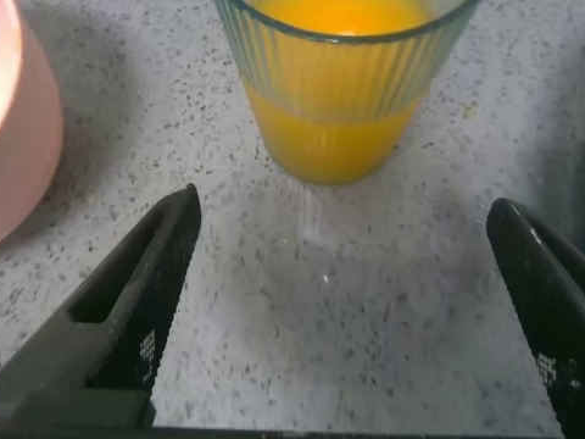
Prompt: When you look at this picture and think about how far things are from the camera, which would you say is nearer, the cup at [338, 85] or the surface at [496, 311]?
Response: The cup at [338, 85].

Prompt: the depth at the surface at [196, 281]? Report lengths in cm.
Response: 18.6 cm.

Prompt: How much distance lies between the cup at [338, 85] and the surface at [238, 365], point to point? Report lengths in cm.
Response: 12.5 cm.

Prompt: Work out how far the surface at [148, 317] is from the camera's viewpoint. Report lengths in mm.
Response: 87 mm.

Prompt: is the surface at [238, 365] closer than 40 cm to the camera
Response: Yes.

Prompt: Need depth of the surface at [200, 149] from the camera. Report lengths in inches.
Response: 8.2 in.

